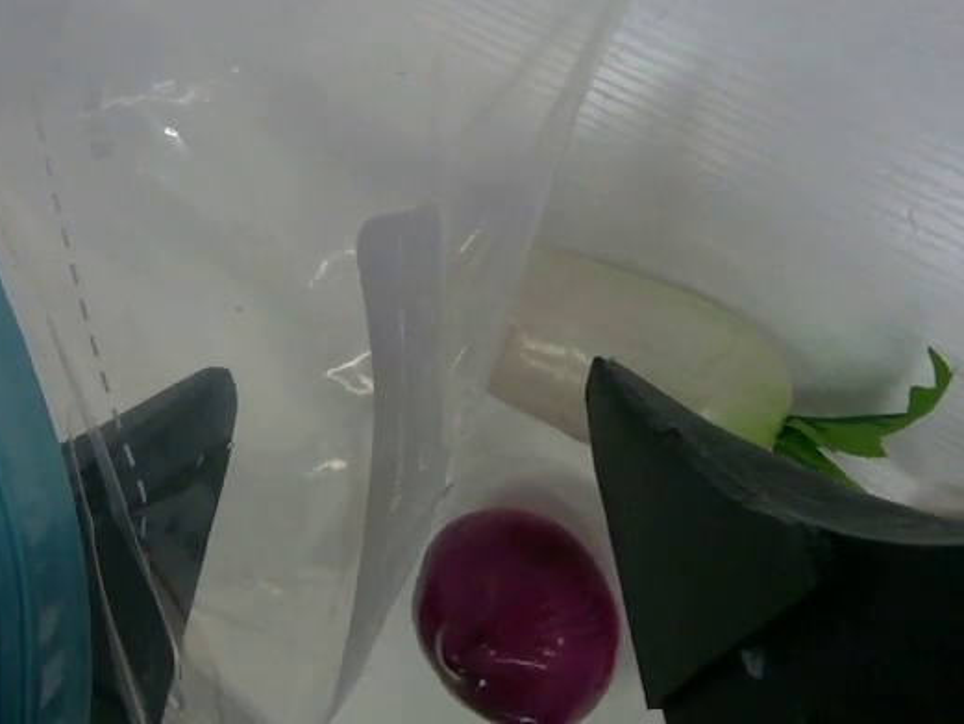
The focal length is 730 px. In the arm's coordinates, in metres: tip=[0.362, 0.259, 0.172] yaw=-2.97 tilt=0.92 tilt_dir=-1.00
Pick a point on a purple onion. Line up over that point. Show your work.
Purple onion: pixel (515, 608)
Spot straight below the gripper: (551, 331)
Error right in the image ≈ -0.013 m
Error up in the image ≈ -0.093 m
Image right, in the arm's axes = (cos(yaw), sin(yaw)) = (cos(-2.97), sin(-2.97)) = (-0.985, -0.171)
Image up, in the arm's axes = (-sin(yaw), cos(yaw)) = (0.171, -0.985)
Move = error right * image right + error up * image up = -0.013 * (-0.985, -0.171) + (-0.093) * (0.171, -0.985) = (-0.003, 0.094) m
Goal = tip + move = (0.362, 0.259) + (-0.003, 0.094) = (0.359, 0.353) m
Distance to move = sqrt((-0.003)^2 + 0.094^2) = 0.094 m
Already lined up (within 0.02 m)? 0.094 >= 0.02, so no
